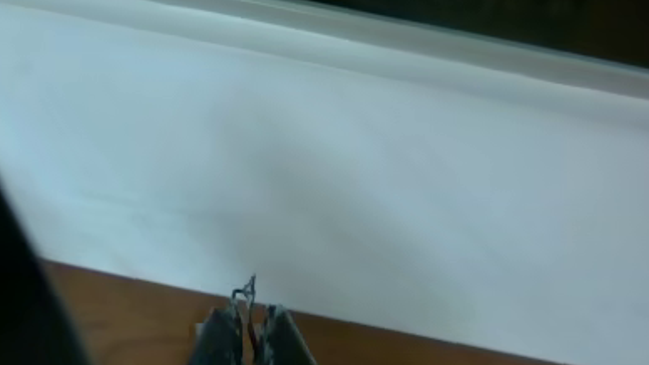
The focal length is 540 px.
[request] Camera-to-point at (631, 364) range?
[reply] ~73.2 cm
[request] Quick check: how far is the point at (507, 178) from the point at (365, 288)?
[reply] ~21.4 cm
[request] What's the camera-distance offset of the point at (365, 288) beyond the point at (72, 109)?
[reply] ~17.9 cm
[request] Camera distance of the point at (201, 302)?
[reply] ~66.0 cm
[request] In the actual world, the point at (631, 364) is how far from the point at (201, 302)?
[reply] ~53.1 cm
[request] Between the point at (15, 168) and the point at (201, 183), what's the distance?
[reply] ~20.0 cm
[request] From the camera, how far is the point at (507, 178)?
[reply] ~52.2 cm
